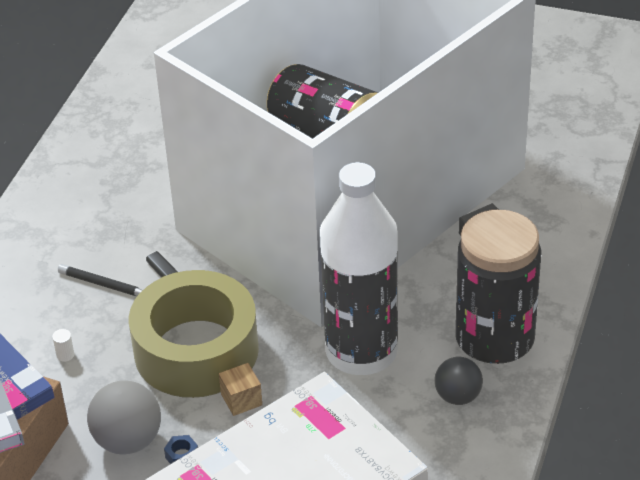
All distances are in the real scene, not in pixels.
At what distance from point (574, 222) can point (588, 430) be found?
3.008ft

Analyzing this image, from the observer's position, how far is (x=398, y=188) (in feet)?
5.23

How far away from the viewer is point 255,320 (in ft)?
5.12

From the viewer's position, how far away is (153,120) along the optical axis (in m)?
1.84

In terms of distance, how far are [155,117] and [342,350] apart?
0.42 m

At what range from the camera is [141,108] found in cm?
185.4

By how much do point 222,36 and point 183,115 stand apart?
3.45 inches

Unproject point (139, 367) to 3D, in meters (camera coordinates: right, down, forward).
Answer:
(-0.164, 0.116, 1.566)

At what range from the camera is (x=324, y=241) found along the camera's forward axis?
1477mm

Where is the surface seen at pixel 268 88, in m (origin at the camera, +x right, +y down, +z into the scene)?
(-0.051, -0.149, 1.703)

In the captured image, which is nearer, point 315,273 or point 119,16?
point 315,273

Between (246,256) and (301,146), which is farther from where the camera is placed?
(246,256)

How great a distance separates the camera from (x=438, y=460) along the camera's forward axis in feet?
4.89

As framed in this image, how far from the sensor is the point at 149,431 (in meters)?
1.48

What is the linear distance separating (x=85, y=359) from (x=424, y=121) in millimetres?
380

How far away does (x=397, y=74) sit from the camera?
1.82 m

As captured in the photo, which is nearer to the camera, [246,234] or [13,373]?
[13,373]
